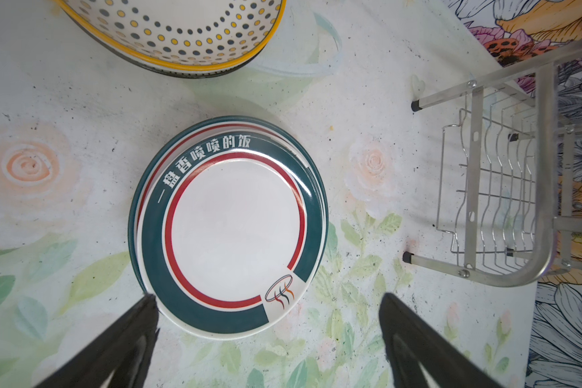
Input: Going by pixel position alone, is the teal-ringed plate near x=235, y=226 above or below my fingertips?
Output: above
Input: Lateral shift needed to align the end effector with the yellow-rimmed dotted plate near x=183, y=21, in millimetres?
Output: 76 millimetres left
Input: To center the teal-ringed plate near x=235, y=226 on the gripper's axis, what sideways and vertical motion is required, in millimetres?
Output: 35 millimetres left, 62 millimetres down
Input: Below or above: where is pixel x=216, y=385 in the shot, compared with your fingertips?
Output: below
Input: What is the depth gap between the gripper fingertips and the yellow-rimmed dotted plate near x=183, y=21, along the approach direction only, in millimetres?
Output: 183 millimetres
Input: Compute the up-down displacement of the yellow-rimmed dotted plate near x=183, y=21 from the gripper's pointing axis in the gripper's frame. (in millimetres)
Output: 116 millimetres up
